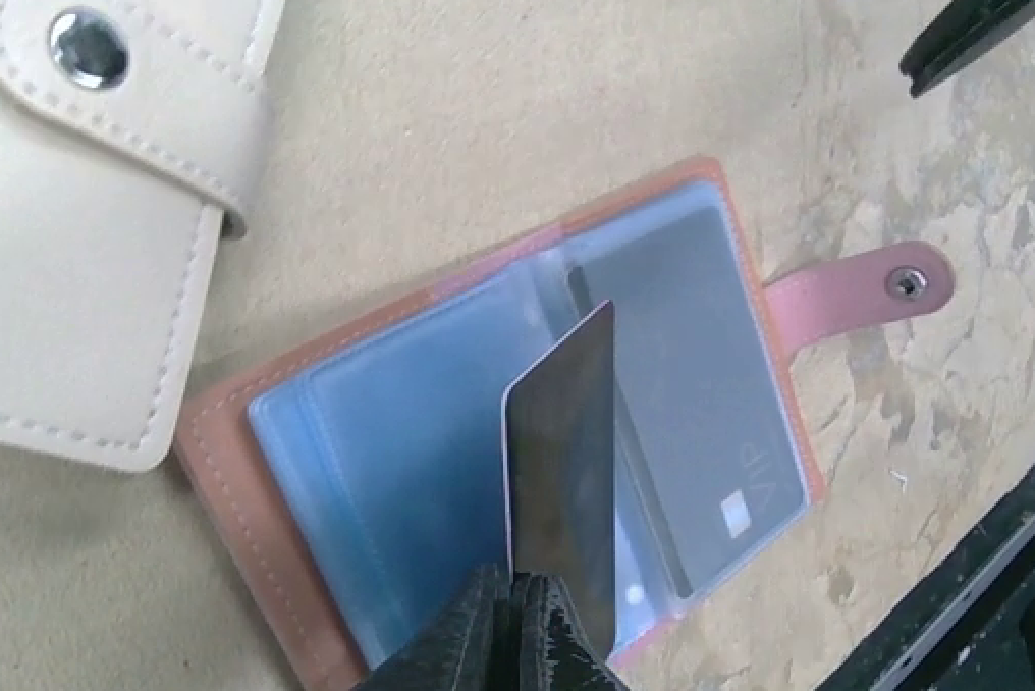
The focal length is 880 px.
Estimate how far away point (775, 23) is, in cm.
25.6
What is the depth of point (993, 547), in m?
0.35
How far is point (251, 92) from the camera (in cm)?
13.4
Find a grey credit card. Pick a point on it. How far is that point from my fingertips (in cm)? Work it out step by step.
Where the fingertips would meet: at (515, 588), depth ≈ 14.8 cm
Grey credit card: at (707, 439), depth ≈ 22.3 cm
Ahead = object depth - fingertip depth = 22.3 - 14.8 = 7.5 cm
Right of the fingertips ≈ 4.5 cm
Down from the fingertips ≈ -2.5 cm
Total distance = sqrt(ahead^2 + right^2 + down^2) = sqrt(7.5^2 + 4.5^2 + (-2.5)^2) = 9.1 cm
